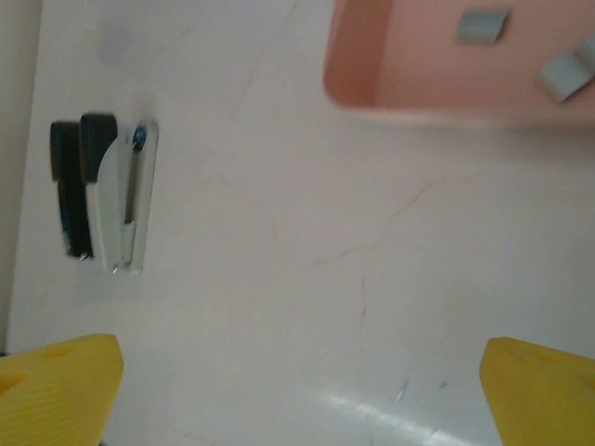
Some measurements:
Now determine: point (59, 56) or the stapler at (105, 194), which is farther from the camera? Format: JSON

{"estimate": "point (59, 56)"}

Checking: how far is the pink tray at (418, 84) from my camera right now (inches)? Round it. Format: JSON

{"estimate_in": 8}

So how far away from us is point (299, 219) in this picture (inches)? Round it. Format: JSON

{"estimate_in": 9}

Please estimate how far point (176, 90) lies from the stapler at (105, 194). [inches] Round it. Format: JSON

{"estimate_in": 5}

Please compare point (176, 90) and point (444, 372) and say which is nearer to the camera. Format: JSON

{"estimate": "point (444, 372)"}

